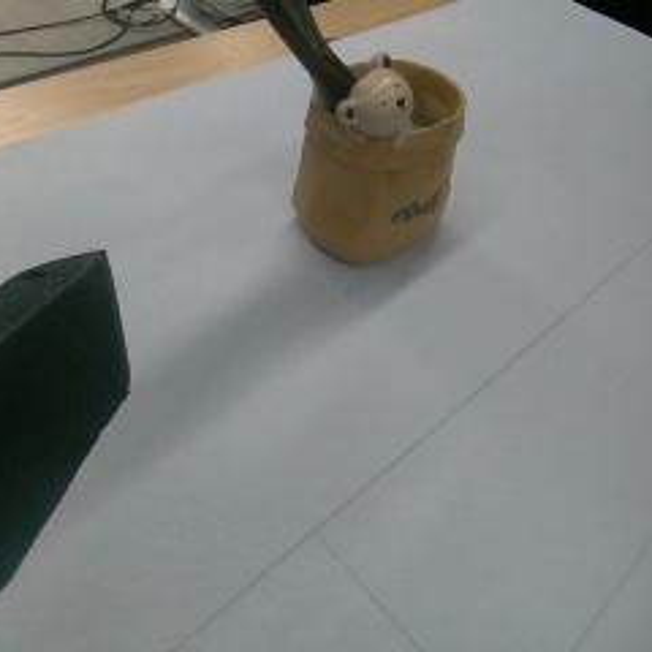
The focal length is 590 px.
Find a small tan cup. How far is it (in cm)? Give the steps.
Pixel: (370, 194)
Edge pixels: (303, 150), (448, 174)
Span in the image = sqrt((448 - 303)**2 + (174 - 150)**2) = 147 px
Real span ~ 7.3 cm
Depth = focal length * real span / span in the image = 590 * 7.3 / 147 = 29.3 cm
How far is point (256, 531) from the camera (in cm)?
21.9
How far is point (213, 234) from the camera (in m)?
0.319
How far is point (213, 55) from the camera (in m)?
0.486
